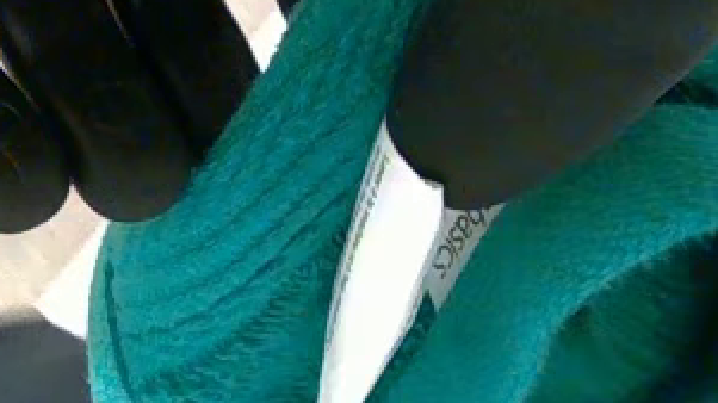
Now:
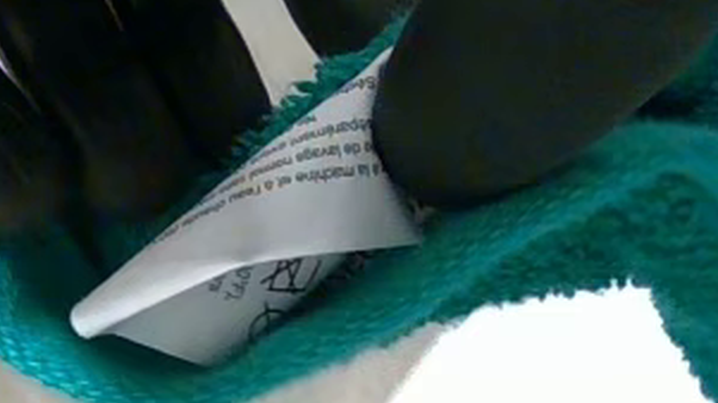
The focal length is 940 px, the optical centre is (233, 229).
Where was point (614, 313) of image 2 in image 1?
hidden
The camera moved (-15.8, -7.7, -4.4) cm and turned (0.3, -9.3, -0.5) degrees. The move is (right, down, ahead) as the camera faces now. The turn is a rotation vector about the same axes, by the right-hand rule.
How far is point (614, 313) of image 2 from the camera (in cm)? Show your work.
Same point in image 1: hidden, so can't triangulate
Depth by eye ≈ 62.2 cm
